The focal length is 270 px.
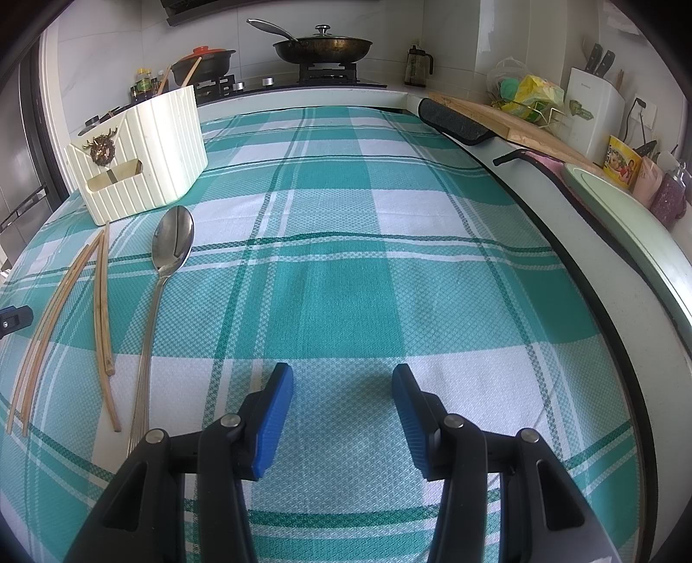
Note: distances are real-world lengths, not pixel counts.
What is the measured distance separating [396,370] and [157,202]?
0.295 m

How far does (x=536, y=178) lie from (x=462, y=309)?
0.177 metres

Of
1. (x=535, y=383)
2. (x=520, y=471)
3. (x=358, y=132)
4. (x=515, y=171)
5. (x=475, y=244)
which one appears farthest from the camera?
(x=358, y=132)

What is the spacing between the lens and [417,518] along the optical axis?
8.0 cm

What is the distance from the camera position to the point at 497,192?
0.261m

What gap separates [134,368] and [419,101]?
64.7 cm

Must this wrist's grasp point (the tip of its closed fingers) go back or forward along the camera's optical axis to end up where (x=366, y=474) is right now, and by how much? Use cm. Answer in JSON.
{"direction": "back", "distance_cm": 3.4}

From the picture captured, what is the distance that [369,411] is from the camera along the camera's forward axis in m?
0.114

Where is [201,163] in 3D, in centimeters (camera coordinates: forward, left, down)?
(28.3, 18.4, -18.0)

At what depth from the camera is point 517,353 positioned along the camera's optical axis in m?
0.129

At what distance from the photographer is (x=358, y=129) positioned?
39.7 centimetres

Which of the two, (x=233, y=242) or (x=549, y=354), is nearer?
(x=549, y=354)

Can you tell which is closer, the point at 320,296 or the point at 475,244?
the point at 320,296

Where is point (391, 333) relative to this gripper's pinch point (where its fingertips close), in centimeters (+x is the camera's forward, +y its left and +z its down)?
(1.1, -2.6, -1.8)

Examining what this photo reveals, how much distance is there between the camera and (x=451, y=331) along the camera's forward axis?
140mm

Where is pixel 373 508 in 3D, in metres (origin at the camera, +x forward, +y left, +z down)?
(0.085, -0.014, 0.087)

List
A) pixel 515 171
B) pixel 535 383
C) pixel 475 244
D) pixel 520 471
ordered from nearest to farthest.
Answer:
pixel 520 471
pixel 535 383
pixel 475 244
pixel 515 171

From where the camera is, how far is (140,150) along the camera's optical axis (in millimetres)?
180

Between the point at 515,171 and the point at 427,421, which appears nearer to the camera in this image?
the point at 427,421

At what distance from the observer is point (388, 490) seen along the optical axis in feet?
0.294

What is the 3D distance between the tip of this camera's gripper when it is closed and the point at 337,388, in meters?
0.010

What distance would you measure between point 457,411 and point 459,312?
2.40 inches

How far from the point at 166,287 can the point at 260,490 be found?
147mm

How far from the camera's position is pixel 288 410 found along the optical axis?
11.4cm

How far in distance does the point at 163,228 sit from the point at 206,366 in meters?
0.124

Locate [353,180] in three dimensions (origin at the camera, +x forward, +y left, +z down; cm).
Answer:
(25.5, -1.3, -12.2)

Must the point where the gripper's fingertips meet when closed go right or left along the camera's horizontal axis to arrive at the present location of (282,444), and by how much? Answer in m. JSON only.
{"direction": "left", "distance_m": 0.027}
